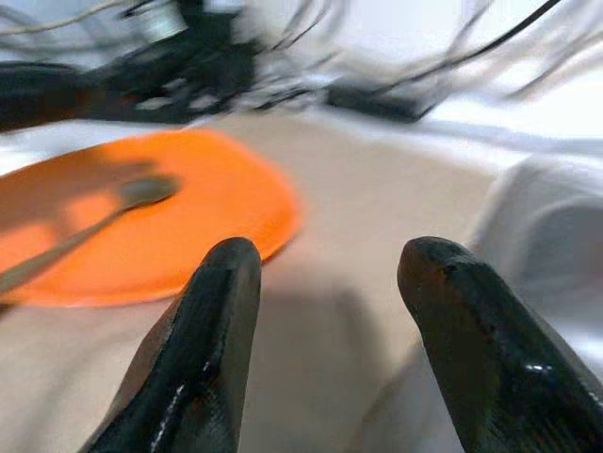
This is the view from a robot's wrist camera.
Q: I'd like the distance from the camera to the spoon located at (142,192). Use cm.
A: 29.1 cm
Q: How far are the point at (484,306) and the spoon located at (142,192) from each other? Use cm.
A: 27.6 cm
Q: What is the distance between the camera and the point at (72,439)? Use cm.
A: 14.8 cm
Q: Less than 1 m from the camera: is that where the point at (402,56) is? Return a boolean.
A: true
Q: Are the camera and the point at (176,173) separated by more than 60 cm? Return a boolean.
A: false
